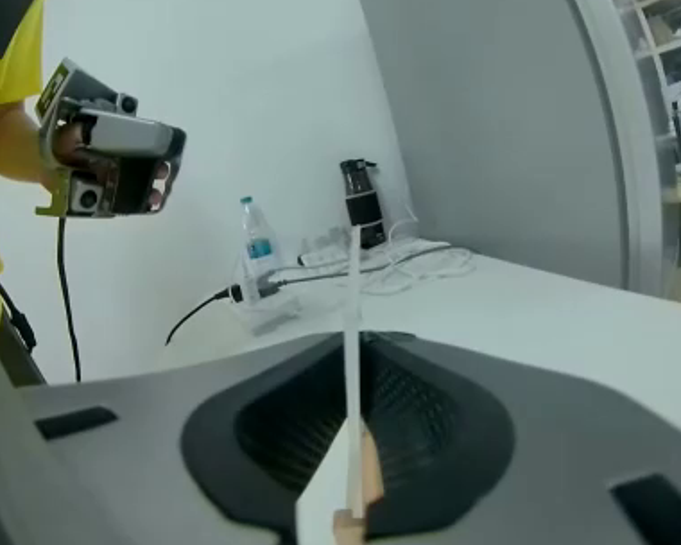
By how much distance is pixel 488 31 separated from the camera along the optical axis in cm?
29.7

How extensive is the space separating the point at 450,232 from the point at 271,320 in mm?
445

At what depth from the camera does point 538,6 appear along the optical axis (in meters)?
0.206

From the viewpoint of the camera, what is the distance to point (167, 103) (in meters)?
0.594

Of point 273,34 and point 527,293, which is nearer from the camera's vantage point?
point 527,293

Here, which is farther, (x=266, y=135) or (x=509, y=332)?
(x=266, y=135)

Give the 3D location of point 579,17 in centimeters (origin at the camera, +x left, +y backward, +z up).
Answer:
(-32.0, -17.2, 30.9)

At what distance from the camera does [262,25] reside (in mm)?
572

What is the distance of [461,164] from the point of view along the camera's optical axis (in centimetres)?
49.9

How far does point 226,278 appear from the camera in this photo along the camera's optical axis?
765 millimetres

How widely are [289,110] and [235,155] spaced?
199 mm

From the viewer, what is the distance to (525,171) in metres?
0.380

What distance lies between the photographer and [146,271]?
2.335 feet

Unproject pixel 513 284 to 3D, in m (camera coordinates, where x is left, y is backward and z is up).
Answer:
(-0.253, -0.365, -0.028)

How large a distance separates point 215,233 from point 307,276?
307 mm

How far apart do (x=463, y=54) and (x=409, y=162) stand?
305mm

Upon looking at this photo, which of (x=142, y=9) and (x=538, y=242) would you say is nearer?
(x=538, y=242)

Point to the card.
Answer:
(348, 320)
